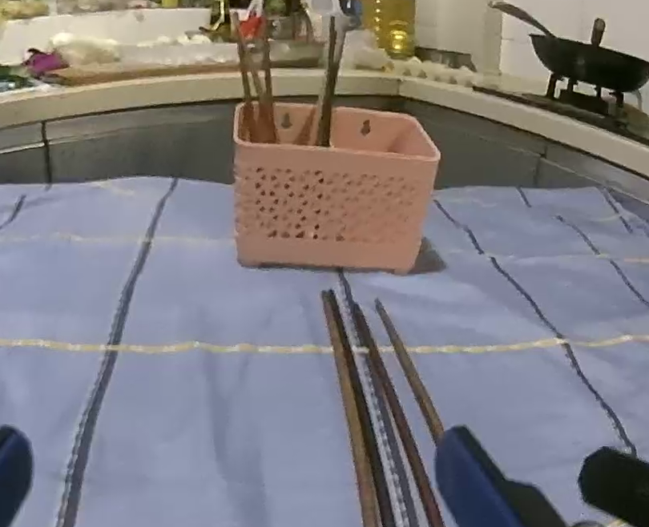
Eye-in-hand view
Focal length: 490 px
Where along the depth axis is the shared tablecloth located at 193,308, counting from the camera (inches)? That's 13.0 inches.
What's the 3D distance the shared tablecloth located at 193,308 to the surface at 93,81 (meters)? The distance is about 0.582 meters.
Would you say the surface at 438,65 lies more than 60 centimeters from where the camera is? Yes
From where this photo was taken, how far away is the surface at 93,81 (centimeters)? Roughly 71.2 centimeters.
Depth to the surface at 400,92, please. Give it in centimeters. It's roughly 104.4 centimeters from the lens.
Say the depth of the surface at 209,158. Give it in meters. Looks like 0.816 meters.
